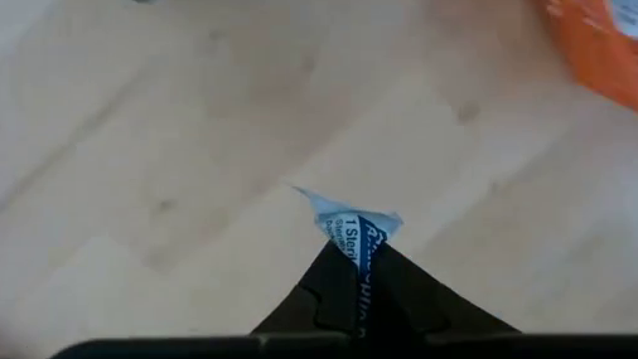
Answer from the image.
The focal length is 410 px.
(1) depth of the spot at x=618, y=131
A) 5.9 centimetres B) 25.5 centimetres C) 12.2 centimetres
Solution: B
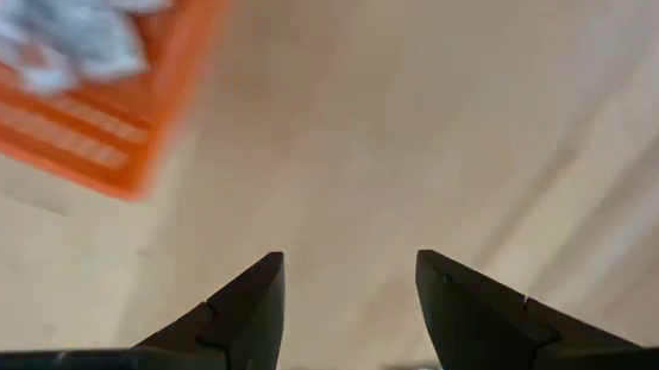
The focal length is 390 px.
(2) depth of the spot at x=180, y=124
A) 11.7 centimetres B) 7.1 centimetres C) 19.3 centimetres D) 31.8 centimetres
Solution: C
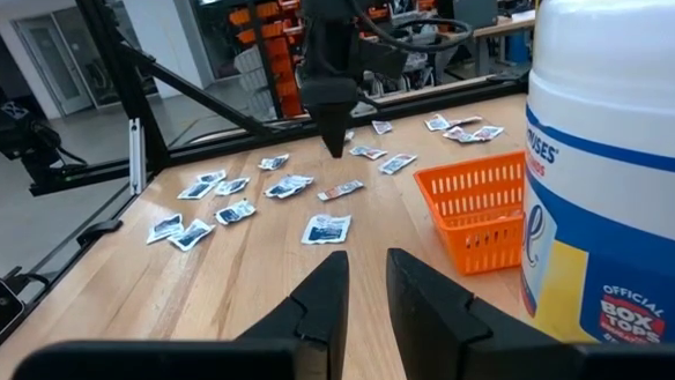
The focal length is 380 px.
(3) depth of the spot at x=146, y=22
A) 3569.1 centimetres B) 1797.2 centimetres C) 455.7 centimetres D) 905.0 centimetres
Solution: C
